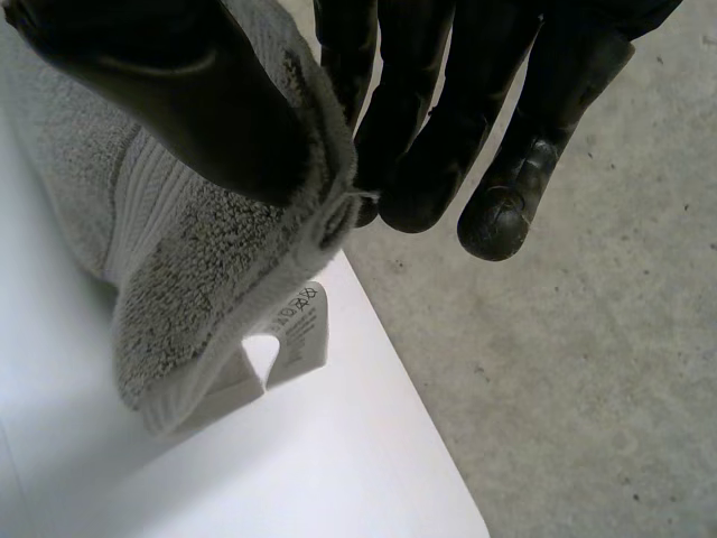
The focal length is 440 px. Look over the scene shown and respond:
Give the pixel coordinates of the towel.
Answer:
[192, 257]

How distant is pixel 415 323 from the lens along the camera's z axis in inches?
27.91

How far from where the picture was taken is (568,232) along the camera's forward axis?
1.998ft

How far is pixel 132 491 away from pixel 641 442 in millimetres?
604

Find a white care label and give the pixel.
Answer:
(301,336)

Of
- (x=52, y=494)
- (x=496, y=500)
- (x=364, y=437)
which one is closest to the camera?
(x=52, y=494)

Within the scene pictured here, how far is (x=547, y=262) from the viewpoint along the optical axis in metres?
0.62

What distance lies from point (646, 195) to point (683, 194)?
0.04 m

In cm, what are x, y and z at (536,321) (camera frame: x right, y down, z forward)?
(25.9, 8.0, 62.9)

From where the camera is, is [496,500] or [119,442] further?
[496,500]

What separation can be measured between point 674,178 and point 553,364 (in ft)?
0.94

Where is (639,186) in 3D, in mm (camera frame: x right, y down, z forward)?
(372, -103, 571)

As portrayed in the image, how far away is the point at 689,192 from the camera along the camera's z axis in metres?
0.55

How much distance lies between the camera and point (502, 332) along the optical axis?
0.65 metres

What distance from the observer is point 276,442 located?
0.40m

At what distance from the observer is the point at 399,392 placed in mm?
657

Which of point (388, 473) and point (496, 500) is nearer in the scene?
point (388, 473)

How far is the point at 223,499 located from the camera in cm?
33.4

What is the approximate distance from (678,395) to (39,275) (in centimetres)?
70.0
